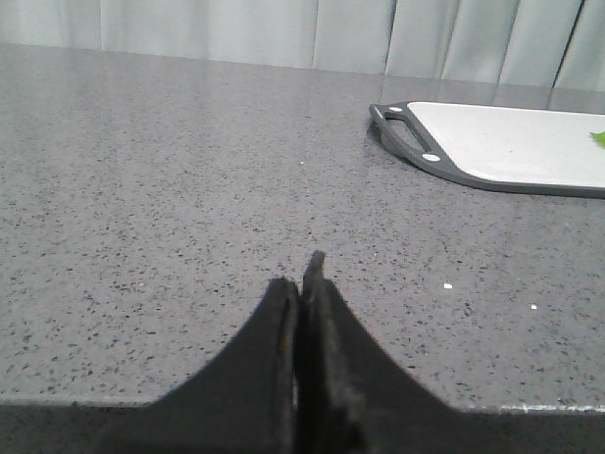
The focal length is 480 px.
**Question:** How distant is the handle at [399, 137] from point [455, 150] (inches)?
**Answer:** ~2.1in

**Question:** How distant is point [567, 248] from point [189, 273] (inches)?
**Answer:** ~9.3in

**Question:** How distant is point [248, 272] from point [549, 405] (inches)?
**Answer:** ~5.9in

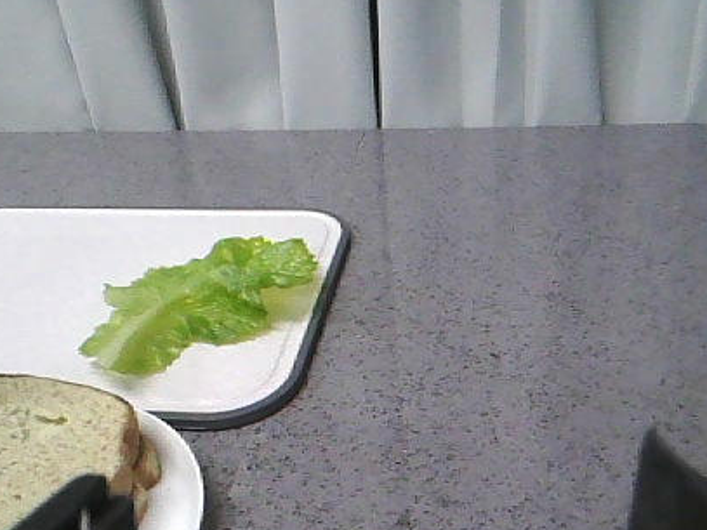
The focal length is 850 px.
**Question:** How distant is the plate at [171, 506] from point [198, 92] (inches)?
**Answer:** ~20.6in

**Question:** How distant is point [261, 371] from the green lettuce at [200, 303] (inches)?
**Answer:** ~2.6in

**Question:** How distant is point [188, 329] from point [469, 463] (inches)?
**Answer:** ~7.4in

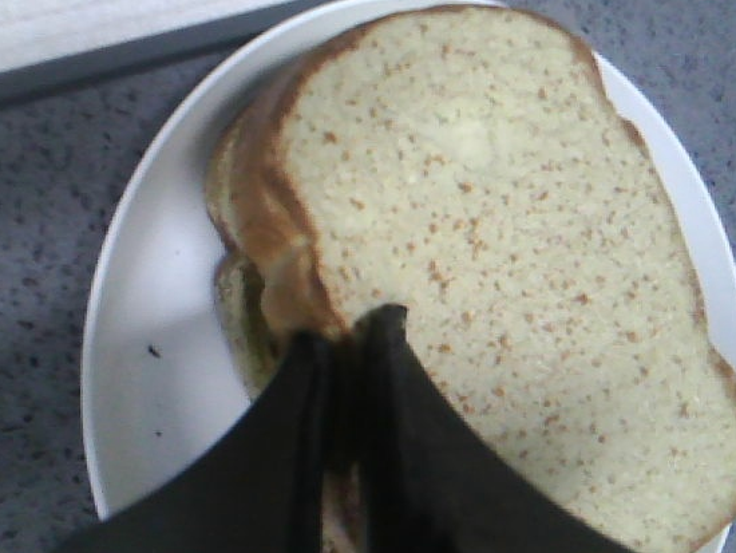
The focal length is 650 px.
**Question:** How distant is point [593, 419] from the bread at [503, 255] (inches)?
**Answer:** ~1.7in

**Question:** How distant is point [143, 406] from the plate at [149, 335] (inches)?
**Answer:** ~0.6in

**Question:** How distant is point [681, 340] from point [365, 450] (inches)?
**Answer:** ~3.6in

